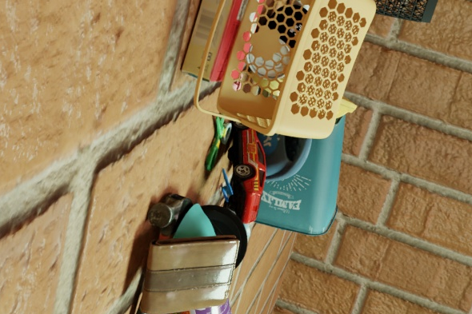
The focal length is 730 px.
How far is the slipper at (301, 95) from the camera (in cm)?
125.5
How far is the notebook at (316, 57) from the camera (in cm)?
133.9
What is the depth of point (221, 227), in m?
1.091
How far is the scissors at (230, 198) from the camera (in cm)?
124.2
